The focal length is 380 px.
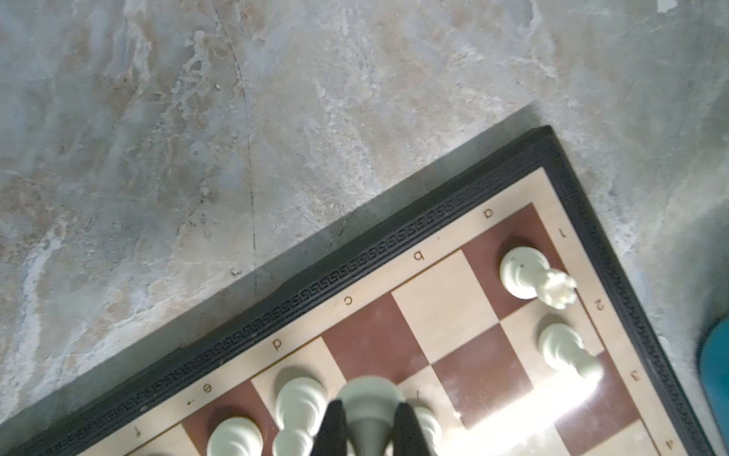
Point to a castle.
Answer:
(528, 276)

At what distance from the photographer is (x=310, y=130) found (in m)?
0.153

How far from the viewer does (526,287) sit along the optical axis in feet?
0.461

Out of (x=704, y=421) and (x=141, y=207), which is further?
(x=704, y=421)

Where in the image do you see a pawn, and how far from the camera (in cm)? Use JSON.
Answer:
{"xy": [566, 352], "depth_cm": 14.0}

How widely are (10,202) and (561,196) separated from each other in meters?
0.219

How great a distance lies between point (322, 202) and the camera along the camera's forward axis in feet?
0.515

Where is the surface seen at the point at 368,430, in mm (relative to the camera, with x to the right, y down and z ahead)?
(1, 43, 90)

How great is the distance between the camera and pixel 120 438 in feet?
0.493

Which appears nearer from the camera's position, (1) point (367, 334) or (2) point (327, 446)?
(2) point (327, 446)

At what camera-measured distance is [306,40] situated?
14.8 cm

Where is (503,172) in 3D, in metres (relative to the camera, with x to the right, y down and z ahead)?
(0.053, -0.020, 0.144)

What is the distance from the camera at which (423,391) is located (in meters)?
0.153

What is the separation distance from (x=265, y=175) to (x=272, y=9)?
0.062 meters

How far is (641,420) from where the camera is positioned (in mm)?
157

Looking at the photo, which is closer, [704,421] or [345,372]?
[345,372]

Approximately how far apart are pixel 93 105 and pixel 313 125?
0.088m

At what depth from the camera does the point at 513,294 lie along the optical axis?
145 millimetres

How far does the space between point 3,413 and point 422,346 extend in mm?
177
